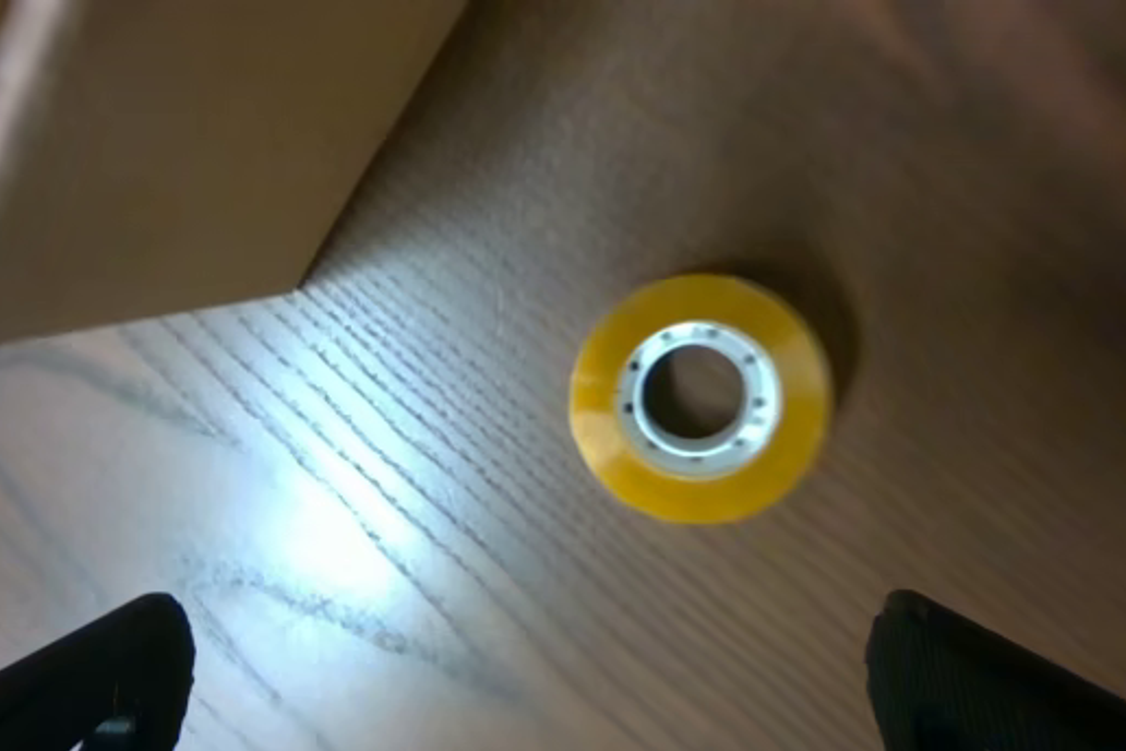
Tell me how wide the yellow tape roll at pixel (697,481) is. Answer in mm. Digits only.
57
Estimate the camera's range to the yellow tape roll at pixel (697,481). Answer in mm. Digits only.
161
